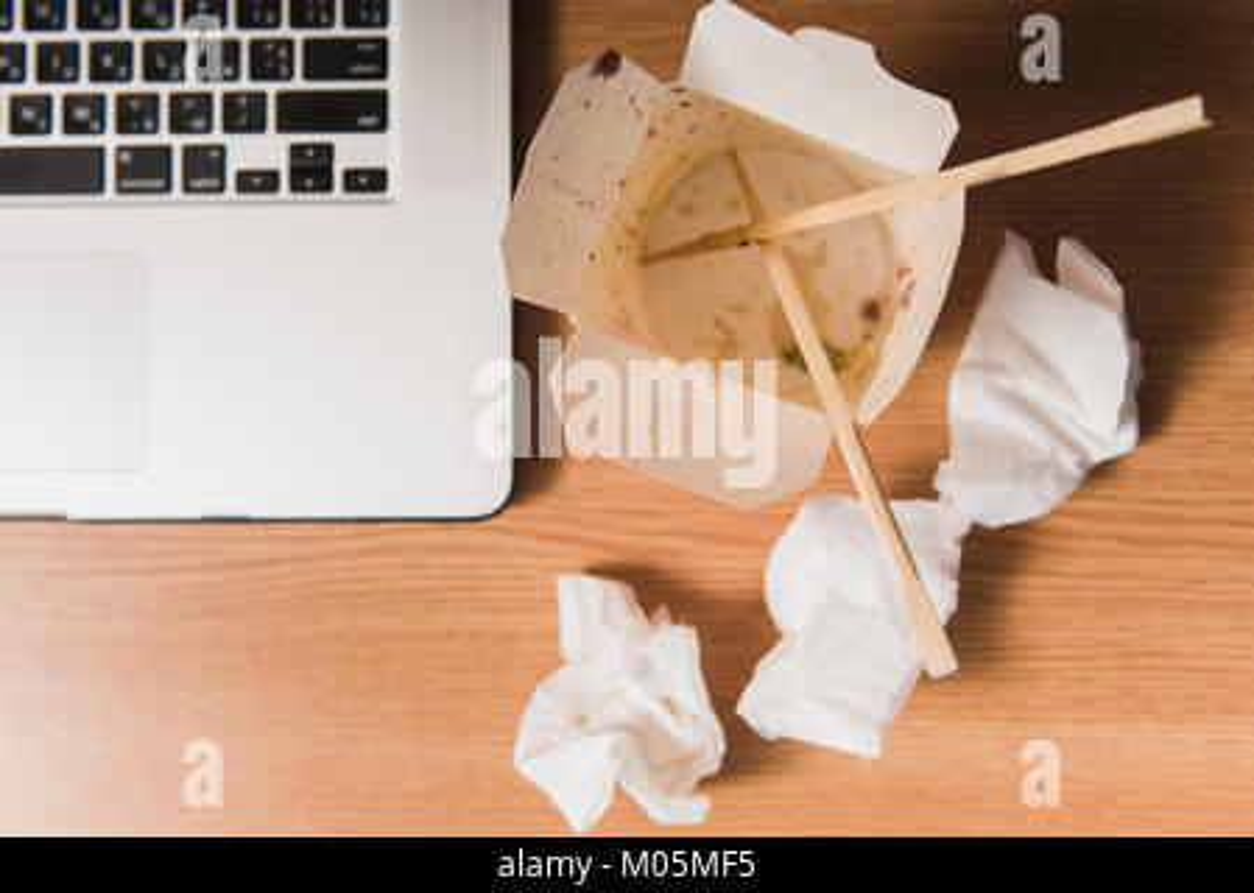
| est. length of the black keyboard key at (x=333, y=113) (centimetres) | 4 |
